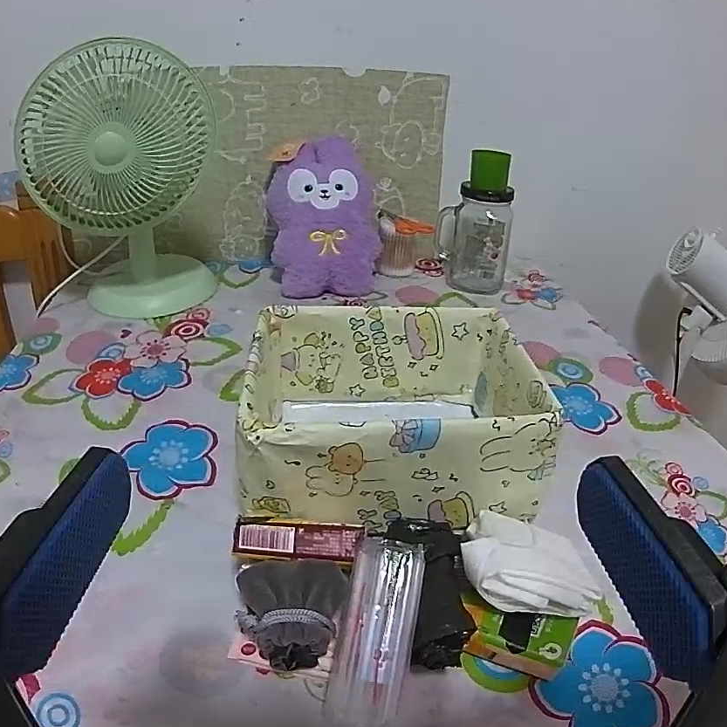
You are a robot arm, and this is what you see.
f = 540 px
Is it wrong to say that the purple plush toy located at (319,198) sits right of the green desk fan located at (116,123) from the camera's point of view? no
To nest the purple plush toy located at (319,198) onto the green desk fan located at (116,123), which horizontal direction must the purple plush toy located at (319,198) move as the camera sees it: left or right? left
